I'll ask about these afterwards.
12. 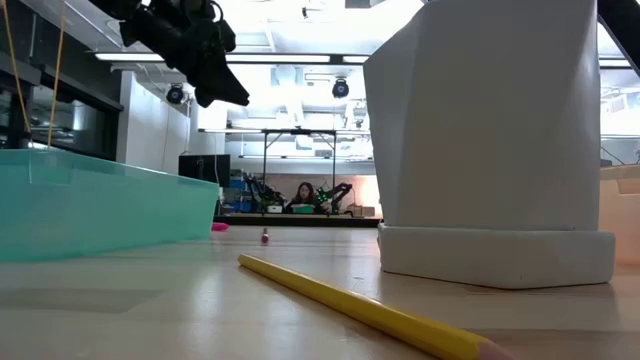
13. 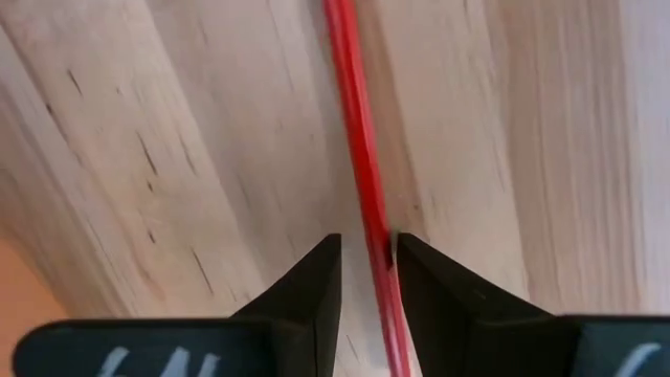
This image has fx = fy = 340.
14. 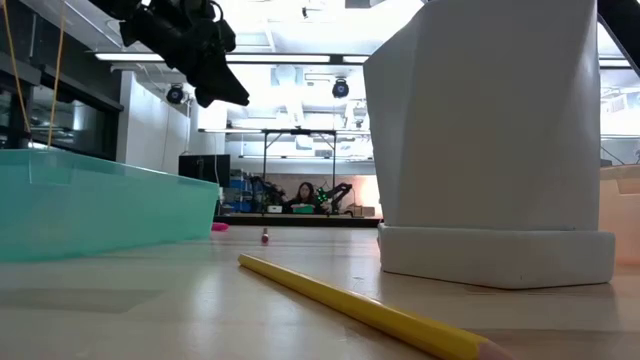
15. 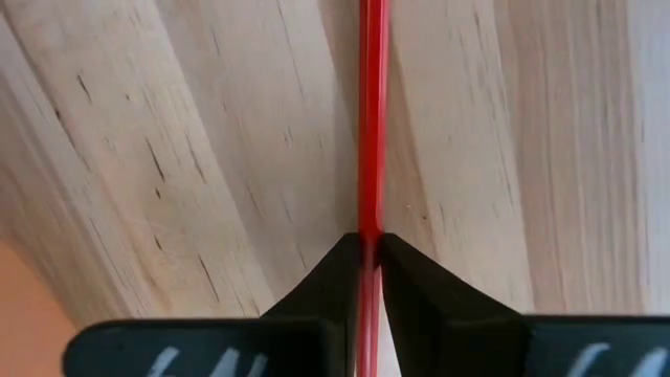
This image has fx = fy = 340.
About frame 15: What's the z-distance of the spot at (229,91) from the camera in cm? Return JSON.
{"result_cm": 10}
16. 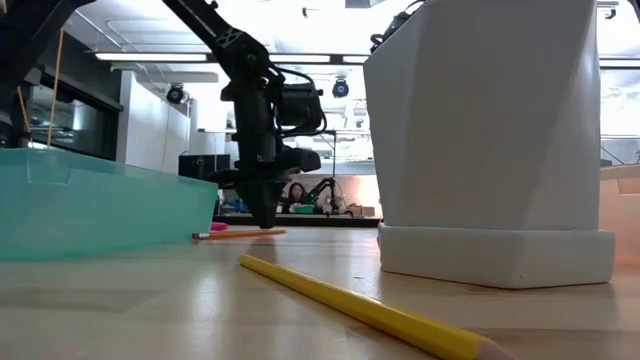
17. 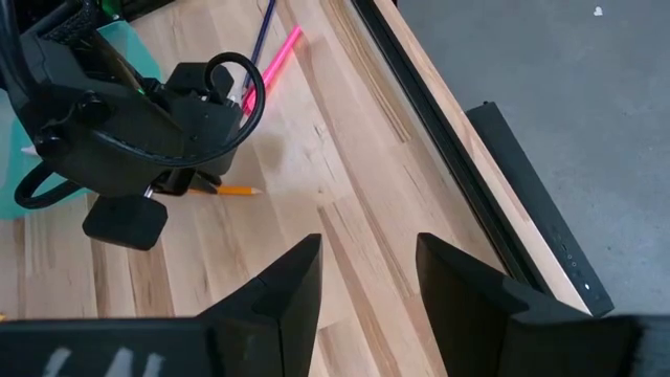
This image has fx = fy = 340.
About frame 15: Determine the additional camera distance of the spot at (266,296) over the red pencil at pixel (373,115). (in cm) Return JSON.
{"result_cm": 3}
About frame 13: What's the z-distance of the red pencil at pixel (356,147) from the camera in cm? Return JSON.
{"result_cm": 10}
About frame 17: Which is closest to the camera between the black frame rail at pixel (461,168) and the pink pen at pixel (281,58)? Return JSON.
{"result": "black frame rail"}
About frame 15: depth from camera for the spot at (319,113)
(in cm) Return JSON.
{"result_cm": 10}
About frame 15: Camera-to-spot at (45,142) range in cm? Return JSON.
{"result_cm": 11}
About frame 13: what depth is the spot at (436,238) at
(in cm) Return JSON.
{"result_cm": 11}
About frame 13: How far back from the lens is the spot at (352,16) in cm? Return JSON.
{"result_cm": 9}
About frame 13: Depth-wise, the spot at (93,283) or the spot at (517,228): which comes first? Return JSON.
{"result": "spot at (517,228)"}
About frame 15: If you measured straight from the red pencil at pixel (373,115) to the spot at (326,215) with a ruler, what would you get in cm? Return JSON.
{"result_cm": 4}
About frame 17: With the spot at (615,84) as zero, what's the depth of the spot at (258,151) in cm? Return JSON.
{"result_cm": -85}
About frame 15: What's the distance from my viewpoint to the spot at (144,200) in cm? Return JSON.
{"result_cm": 11}
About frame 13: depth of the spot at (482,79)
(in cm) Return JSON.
{"result_cm": 9}
